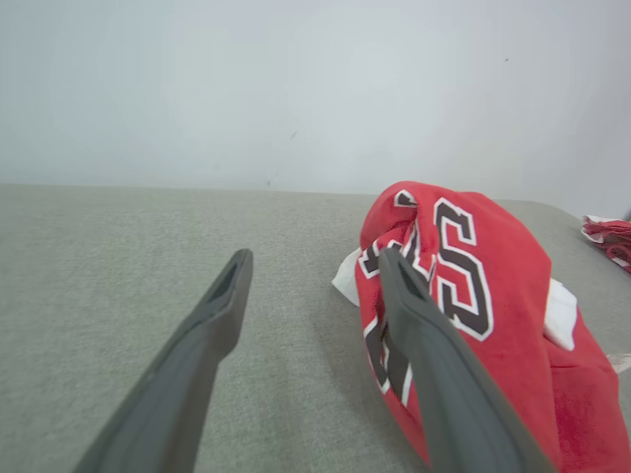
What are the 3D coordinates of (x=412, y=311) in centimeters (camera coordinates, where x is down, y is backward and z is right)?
(1.8, -7.9, 2.3)

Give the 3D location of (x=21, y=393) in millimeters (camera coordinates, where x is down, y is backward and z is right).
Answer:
(68, -132, -127)

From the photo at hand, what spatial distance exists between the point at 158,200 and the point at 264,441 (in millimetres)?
219

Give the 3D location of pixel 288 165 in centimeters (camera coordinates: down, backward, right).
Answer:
(-12.0, -53.8, -4.6)

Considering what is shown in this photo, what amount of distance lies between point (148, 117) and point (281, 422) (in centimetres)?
42.4

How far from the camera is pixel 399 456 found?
0.152m

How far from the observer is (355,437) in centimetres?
15.4

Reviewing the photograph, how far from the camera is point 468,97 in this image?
0.566 meters

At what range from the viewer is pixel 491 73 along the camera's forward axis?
0.549 m

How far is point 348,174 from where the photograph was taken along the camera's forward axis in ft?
1.928

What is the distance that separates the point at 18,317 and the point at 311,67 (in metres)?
0.435

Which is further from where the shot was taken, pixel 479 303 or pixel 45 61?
pixel 45 61

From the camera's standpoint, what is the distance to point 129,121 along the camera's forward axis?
417 mm

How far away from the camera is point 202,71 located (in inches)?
16.13

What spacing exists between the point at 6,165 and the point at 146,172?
0.171 m

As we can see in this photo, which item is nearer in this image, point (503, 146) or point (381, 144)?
point (381, 144)

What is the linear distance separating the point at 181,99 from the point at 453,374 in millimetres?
466

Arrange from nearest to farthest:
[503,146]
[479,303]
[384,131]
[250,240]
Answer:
[479,303] < [250,240] < [384,131] < [503,146]

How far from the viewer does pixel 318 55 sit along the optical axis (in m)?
0.445

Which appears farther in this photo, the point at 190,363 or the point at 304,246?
the point at 304,246

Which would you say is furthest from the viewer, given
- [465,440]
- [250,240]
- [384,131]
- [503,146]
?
[503,146]

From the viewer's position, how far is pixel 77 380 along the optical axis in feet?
0.467

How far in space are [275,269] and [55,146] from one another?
0.388 meters
